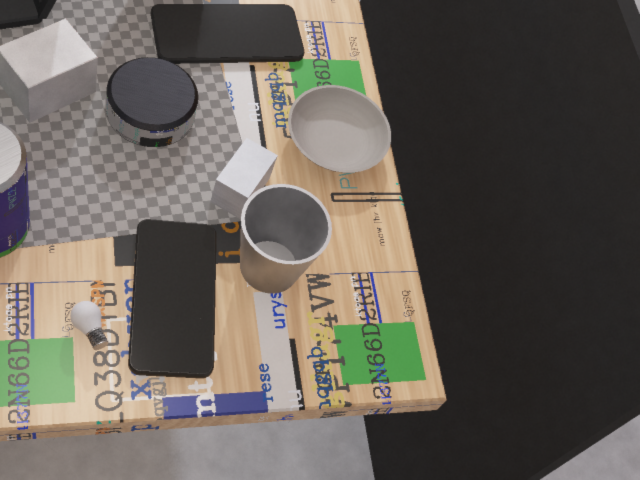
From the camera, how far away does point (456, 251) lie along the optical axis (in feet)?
4.39

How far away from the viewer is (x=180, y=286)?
2.765 feet

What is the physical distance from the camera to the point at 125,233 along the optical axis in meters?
0.86

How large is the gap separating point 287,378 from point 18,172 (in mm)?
280

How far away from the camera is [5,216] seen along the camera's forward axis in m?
0.77

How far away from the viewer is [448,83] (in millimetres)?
1352

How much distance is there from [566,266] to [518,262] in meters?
0.11

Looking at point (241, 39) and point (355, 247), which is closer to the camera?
point (355, 247)

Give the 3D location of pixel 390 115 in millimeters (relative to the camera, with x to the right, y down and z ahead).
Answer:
(115, -202, 1579)

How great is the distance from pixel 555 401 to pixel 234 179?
464 mm

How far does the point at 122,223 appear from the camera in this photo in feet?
2.85

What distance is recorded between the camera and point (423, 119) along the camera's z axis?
1443mm

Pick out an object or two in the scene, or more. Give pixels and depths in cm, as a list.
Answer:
- cup [281, 236]: 88.4 cm
- can [151, 102]: 89.7 cm

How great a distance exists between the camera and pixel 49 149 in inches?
34.99

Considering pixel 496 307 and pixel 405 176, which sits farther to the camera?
pixel 405 176

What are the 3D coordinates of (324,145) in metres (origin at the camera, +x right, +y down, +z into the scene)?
(0.004, -0.093, 0.959)

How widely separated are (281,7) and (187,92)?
0.18 metres

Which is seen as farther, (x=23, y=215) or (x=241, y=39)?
(x=241, y=39)
